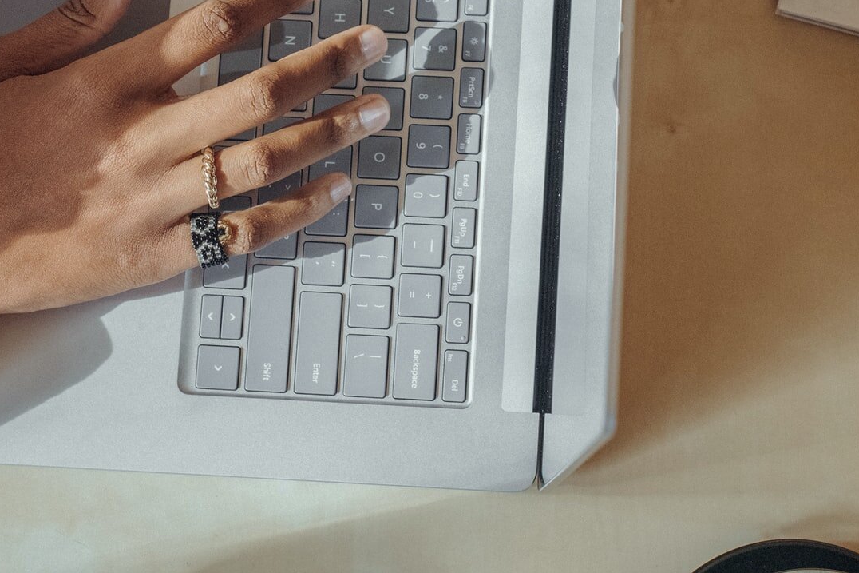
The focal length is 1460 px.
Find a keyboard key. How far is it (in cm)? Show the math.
Pixel: (269, 330)
Endpoints: (263, 390), (273, 266)
Span in the image = √((273 - 263)² + (390 - 266)²) = 124 px
True span ≈ 4.6 cm
Depth = focal length × true span / span in the image = 1460 × 4.6 / 124 = 54.2 cm
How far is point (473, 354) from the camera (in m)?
0.535
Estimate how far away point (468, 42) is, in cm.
54.7
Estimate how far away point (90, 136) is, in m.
0.536
